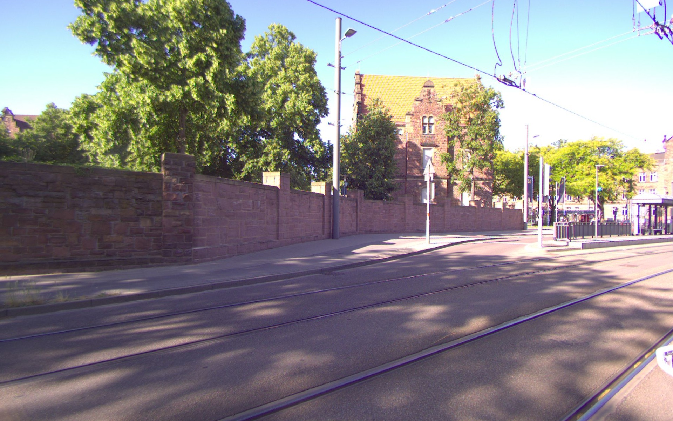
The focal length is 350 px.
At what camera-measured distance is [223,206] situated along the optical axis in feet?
33.7

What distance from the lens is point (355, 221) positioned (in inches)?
831

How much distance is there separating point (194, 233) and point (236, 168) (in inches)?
1116

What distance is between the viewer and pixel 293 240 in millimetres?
14009

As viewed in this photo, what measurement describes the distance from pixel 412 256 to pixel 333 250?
2803 mm

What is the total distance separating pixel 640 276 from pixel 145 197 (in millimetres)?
12593

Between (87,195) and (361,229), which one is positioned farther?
(361,229)

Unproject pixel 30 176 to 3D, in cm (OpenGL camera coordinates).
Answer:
(-659, 74, -737)

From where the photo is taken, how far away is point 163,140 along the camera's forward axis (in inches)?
756

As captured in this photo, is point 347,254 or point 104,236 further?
point 347,254

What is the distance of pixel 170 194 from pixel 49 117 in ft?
234

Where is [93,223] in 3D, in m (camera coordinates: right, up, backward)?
(-5.70, -0.24, -8.00)

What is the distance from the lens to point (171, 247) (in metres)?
8.84

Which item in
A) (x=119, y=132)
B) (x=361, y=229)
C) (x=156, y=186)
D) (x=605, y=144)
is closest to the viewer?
(x=156, y=186)

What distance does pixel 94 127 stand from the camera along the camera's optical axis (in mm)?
14424

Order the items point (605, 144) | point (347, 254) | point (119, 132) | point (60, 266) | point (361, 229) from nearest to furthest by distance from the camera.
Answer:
point (60, 266) → point (347, 254) → point (119, 132) → point (361, 229) → point (605, 144)

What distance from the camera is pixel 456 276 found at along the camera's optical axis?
847cm

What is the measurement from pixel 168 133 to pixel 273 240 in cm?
1122

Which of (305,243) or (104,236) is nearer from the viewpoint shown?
(104,236)

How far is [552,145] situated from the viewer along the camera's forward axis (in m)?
57.2

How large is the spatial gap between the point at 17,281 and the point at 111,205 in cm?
233

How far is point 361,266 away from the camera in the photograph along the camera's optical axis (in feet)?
31.8

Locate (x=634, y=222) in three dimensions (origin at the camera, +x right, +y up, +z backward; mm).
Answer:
(23254, -686, -27147)
